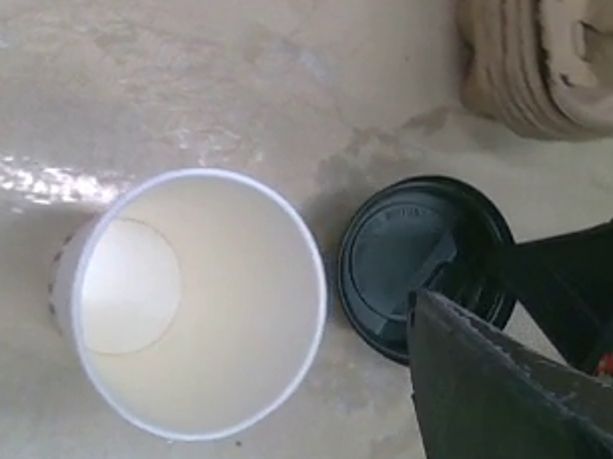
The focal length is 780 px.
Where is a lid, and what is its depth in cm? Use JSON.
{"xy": [427, 233], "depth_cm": 39.8}
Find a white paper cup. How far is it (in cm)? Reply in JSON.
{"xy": [191, 289], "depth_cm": 36.6}
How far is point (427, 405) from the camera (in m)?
0.132
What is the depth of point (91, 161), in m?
0.354
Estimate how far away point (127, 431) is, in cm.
35.0
